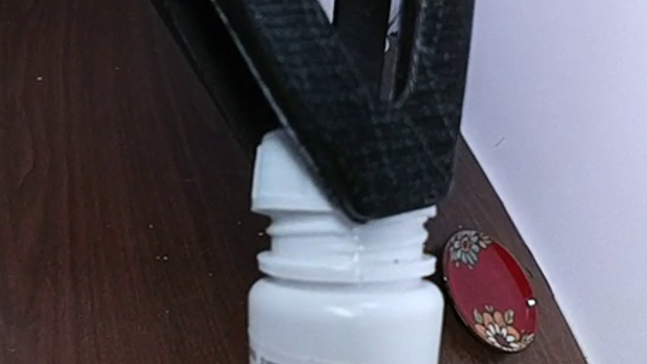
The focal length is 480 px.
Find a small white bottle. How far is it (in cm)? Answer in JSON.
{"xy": [344, 308], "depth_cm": 6.5}
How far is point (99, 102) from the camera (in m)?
0.40
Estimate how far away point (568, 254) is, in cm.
61.8
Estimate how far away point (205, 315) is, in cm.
33.2
